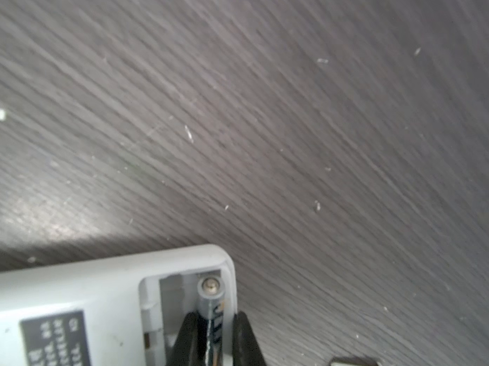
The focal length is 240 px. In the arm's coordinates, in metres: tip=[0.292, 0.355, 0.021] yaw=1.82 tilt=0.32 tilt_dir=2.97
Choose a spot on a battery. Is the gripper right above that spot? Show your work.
Battery: at (210, 285)
Spot straight below the gripper: (213, 324)
Gap right in the image ~ -0.001 m
Gap up in the image ~ 0.020 m
Image right, in the arm's axes = (cos(yaw), sin(yaw)) = (cos(1.82), sin(1.82)) = (-0.247, 0.969)
Image up, in the arm's axes = (-sin(yaw), cos(yaw)) = (-0.969, -0.247)
Move = gap right * image right + gap up * image up = -0.001 * (-0.247, 0.969) + 0.020 * (-0.969, -0.247) = (-0.019, -0.006) m
Target = tip + move = (0.292, 0.355) + (-0.019, -0.006) = (0.273, 0.349) m
Distance to move = sqrt((-0.019)**2 + (-0.006)**2) = 0.01992 m
Lined up (within 0.02 m)? 0.01992 < 0.02, so yes
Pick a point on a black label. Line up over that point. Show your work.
Black label: at (55, 341)
Spot straight below the gripper: (213, 324)
Gap right in the image ~ -0.050 m
Gap up in the image ~ 0.011 m (as if seen from straight overhead; perspective puts the point's pixel below the landing spot)
Image right, in the arm's axes = (cos(yaw), sin(yaw)) = (cos(1.82), sin(1.82)) = (-0.247, 0.969)
Image up, in the arm's axes = (-sin(yaw), cos(yaw)) = (-0.969, -0.247)
Move = gap right * image right + gap up * image up = -0.050 * (-0.247, 0.969) + 0.011 * (-0.969, -0.247) = (0.002, -0.051) m
Target = tip + move = (0.292, 0.355) + (0.002, -0.051) = (0.294, 0.304) m
Distance to move = sqrt(0.002**2 + (-0.051)**2) = 0.051 m
Already lined up (within 0.02 m)? 0.051 >= 0.02, so no
